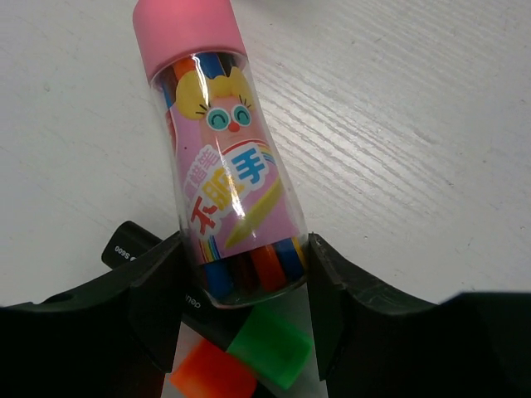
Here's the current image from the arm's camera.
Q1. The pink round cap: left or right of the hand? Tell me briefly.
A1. For the pink round cap, it's left.

